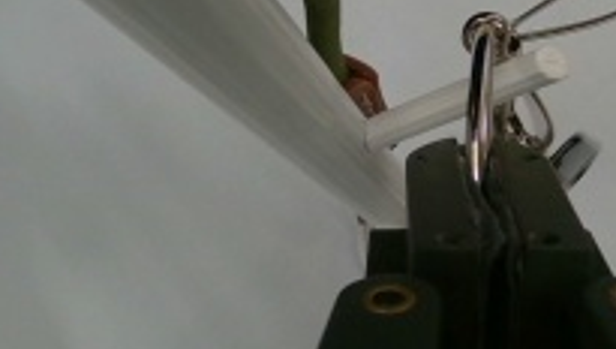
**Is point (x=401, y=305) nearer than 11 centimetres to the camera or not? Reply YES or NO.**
YES

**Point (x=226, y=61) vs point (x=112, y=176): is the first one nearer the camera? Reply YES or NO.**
YES

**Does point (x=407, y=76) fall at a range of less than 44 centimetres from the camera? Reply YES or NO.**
YES

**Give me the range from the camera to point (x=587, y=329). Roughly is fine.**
The depth is 7 centimetres.

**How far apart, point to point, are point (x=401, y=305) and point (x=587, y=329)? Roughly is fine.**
Looks like 2 centimetres.

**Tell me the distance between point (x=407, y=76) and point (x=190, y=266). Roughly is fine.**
It comes to 13 centimetres.

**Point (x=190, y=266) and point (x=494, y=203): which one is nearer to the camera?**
Point (x=494, y=203), it seems.

